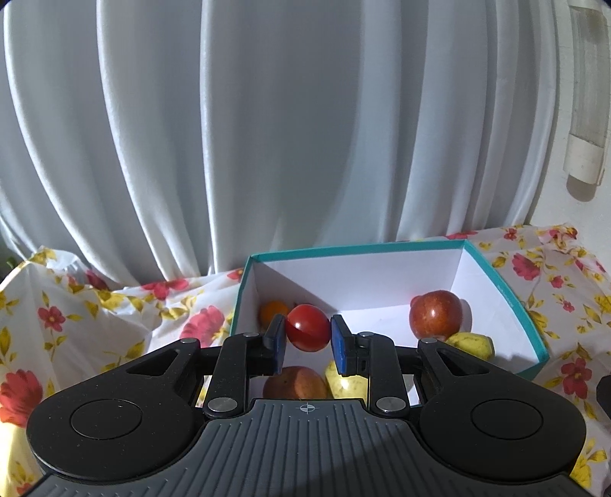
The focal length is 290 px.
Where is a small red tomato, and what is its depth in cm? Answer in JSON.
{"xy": [307, 332], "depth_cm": 12.9}
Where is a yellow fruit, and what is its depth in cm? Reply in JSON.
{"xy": [471, 345], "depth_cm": 26.0}
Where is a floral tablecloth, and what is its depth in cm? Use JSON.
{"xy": [96, 325], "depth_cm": 31.8}
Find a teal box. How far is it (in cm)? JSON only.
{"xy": [507, 302], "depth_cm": 25.2}
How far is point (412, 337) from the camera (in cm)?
34.8
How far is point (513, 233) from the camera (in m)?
0.523
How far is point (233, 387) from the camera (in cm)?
6.9
